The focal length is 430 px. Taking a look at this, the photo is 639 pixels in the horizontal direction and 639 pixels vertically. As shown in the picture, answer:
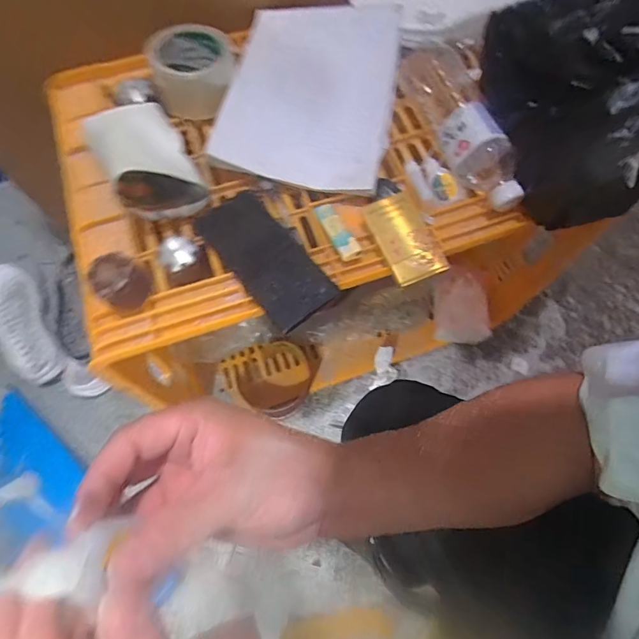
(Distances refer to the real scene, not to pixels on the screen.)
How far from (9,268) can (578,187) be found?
101.3cm

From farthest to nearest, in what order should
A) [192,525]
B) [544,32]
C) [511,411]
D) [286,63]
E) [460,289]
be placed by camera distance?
[460,289]
[286,63]
[544,32]
[511,411]
[192,525]

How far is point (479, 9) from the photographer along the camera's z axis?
23.74 inches

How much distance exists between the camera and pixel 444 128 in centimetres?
47.4

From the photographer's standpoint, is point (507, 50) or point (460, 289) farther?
point (460, 289)

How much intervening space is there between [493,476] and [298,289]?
0.245m

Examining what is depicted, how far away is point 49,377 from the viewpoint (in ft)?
2.789

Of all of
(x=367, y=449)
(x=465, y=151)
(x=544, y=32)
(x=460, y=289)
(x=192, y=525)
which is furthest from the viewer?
(x=460, y=289)

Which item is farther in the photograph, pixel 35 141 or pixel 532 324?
pixel 532 324

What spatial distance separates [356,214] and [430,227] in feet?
0.278

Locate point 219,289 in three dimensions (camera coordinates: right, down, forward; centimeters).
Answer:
(-10.4, -3.2, 45.4)

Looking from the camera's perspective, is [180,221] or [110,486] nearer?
[110,486]

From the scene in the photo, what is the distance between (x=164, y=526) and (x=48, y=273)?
994 millimetres

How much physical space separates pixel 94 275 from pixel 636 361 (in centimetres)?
44.1

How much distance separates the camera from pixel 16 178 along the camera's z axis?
2.146ft

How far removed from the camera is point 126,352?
16.94 inches

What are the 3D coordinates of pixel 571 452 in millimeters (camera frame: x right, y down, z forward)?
(166, 88, 287)

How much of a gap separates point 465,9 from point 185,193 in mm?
467

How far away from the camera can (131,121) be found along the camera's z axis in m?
0.442

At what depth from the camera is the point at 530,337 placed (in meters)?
0.903

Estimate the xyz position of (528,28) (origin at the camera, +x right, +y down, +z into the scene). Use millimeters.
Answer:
(189, -263, 392)

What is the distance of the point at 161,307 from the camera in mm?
444

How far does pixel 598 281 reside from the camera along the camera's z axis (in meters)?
0.946
